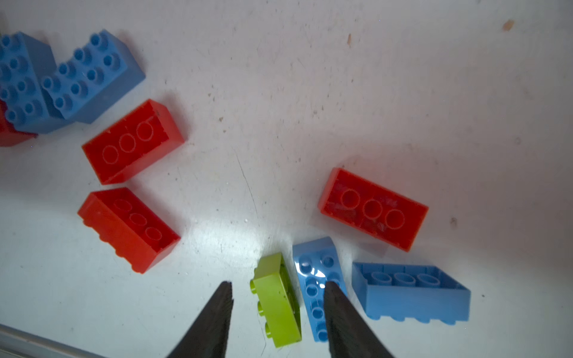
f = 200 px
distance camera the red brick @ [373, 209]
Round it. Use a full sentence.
The red brick @ [373, 209] sits 14cm from the camera.

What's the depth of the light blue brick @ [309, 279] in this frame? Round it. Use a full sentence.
The distance from the camera to the light blue brick @ [309, 279] comes out to 15cm.

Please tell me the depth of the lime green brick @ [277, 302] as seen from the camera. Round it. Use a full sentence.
In camera coordinates, the lime green brick @ [277, 302] has a depth of 14cm.

